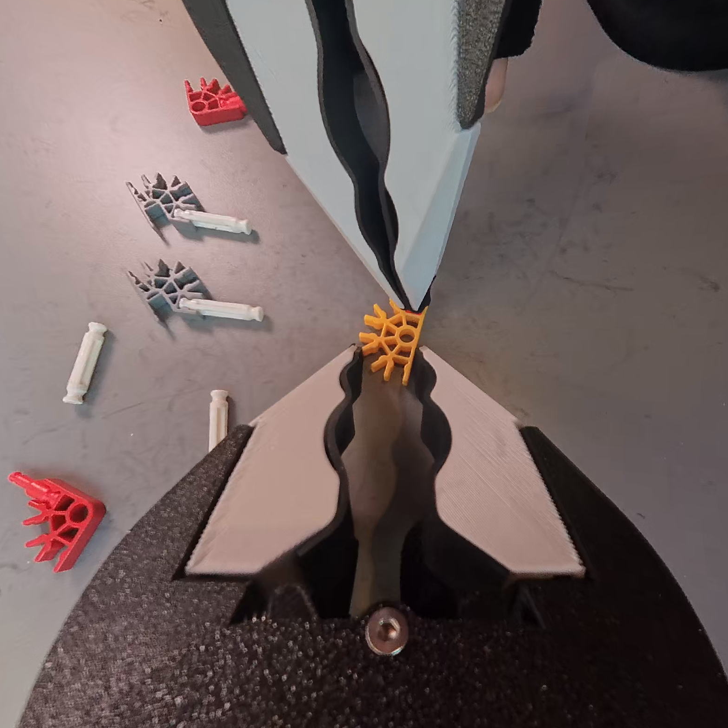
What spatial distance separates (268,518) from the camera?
2.83 inches

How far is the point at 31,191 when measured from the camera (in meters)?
0.197

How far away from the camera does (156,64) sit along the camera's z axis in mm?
221

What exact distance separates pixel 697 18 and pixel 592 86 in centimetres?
5.4

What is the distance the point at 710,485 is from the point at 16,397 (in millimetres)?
271

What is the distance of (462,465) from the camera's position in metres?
0.081

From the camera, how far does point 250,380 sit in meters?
0.157

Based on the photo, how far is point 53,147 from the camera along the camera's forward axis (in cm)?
20.5

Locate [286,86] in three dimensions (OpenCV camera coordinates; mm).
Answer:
(-20, -75, 112)

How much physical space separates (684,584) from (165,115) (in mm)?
305

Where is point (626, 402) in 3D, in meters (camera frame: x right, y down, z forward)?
(0.106, 0.016, 0.141)

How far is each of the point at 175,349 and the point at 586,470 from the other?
6.75 inches

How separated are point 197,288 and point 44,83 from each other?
15.4 cm

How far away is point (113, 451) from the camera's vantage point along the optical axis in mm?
151

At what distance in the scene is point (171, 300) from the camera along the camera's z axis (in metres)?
0.166

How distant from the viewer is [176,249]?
0.594ft

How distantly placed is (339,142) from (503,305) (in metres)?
0.089

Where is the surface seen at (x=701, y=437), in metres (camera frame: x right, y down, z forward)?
(0.132, 0.029, 0.133)
